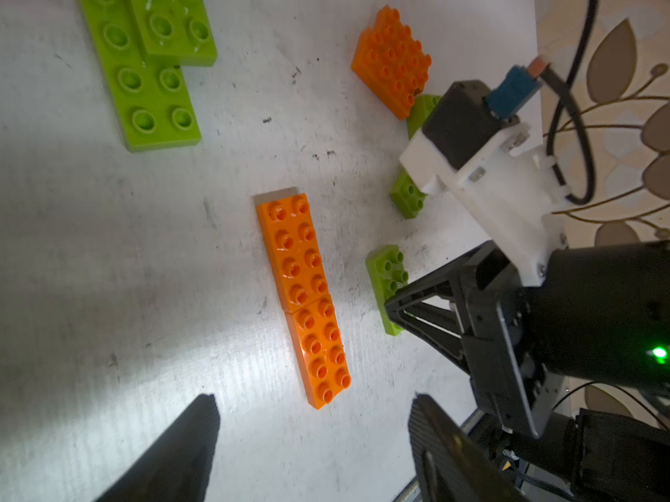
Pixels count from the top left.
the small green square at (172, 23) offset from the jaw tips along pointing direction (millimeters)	83
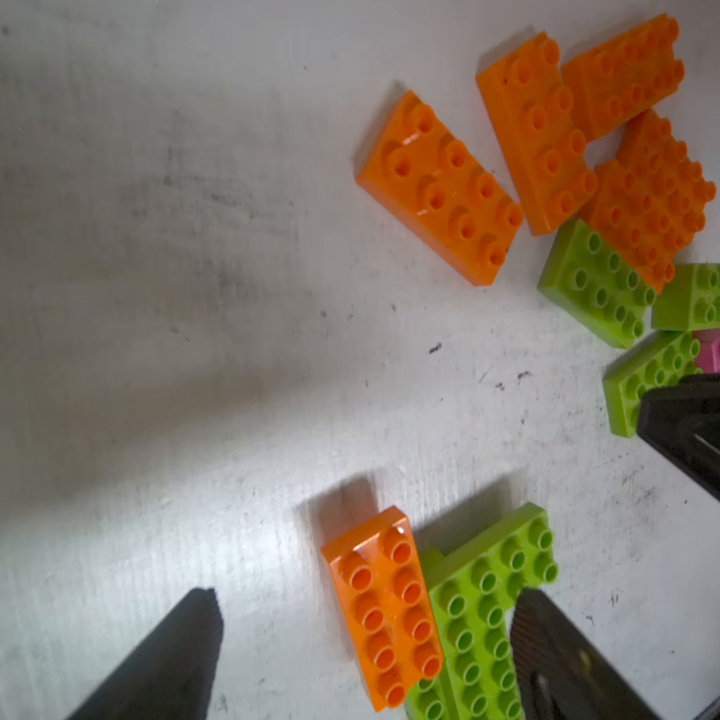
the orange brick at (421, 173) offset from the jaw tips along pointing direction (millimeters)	94
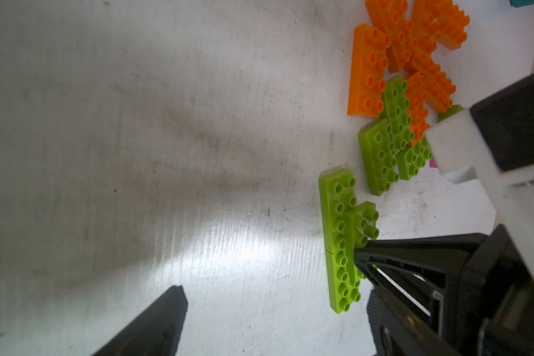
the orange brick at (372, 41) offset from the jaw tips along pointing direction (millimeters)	123
